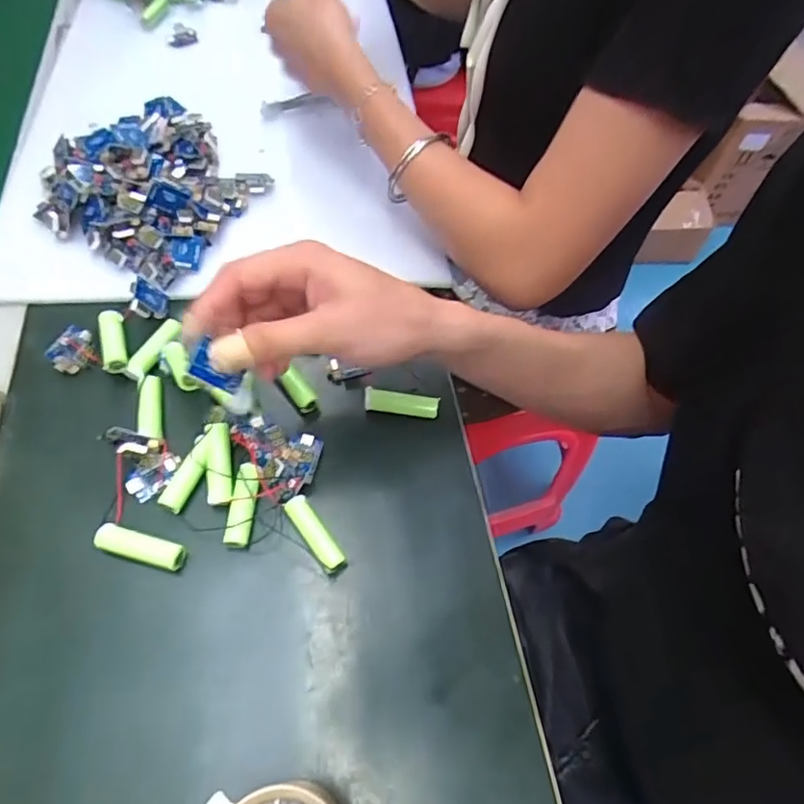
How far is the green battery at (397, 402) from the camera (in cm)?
38.1
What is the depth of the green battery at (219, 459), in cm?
33.8
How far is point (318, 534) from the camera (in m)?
0.33
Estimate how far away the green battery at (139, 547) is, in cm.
32.3
